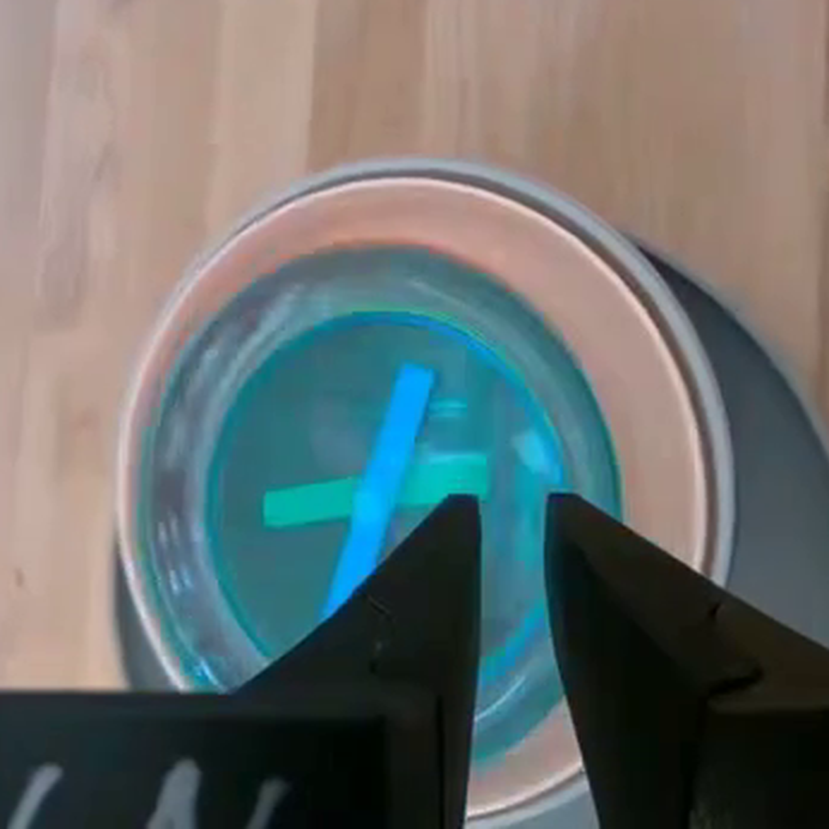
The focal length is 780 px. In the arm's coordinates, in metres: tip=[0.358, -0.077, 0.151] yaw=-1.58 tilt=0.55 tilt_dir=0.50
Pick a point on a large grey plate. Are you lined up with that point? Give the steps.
Large grey plate: pixel (794, 576)
Going straight down, the gripper lands at: (602, 517)
Gap right in the image ≈ 0.056 m
Gap up in the image ≈ -0.016 m
Image right, in the arm's axes = (cos(yaw), sin(yaw)) = (cos(-1.58), sin(-1.58)) = (-0.009, -1.000)
Image up, in the arm's axes = (-sin(yaw), cos(yaw)) = (1.000, -0.009)
Move = gap right × image right + gap up × image up = 0.056 × (-0.009, -1.000) + (-0.016) × (1.000, -0.009) = (-0.017, -0.056) m
New position = tip + move = (0.358, -0.077) + (-0.017, -0.056) = (0.341, -0.133) m
Distance to move = √((-0.017)² + (-0.056)²) = 0.059 m
Lined up (within 0.02 m)? 0.059 ≥ 0.02, so no
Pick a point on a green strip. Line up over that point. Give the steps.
Green strip: pixel (454, 473)
Going straight down, the gripper lands at: (602, 517)
Gap right in the image ≈ -0.039 m
Gap up in the image ≈ 0.014 m
Image right, in the arm's axes = (cos(yaw), sin(yaw)) = (cos(-1.58), sin(-1.58)) = (-0.009, -1.000)
Image up, in the arm's axes = (-sin(yaw), cos(yaw)) = (1.000, -0.009)
Move = gap right × image right + gap up × image up = -0.039 × (-0.009, -1.000) + 0.014 × (1.000, -0.009) = (0.014, 0.039) m
New position = tip + move = (0.358, -0.077) + (0.014, 0.039) = (0.372, -0.038) m
Distance to move = √(0.014² + 0.039²) = 0.041 m
Already lined up (within 0.02 m)? 0.041 ≥ 0.02, so no
